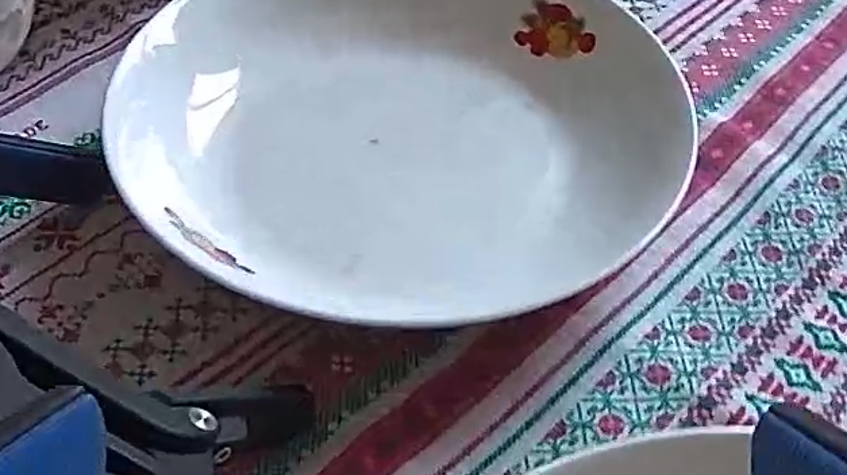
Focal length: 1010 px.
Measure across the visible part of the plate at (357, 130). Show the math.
True size ~ 17.8 cm
Edge pixels: (103, 132), (695, 132)
Apparent size = 695 - 103 = 592 px
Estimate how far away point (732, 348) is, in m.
0.28
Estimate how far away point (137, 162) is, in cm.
28.8
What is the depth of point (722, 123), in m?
0.35
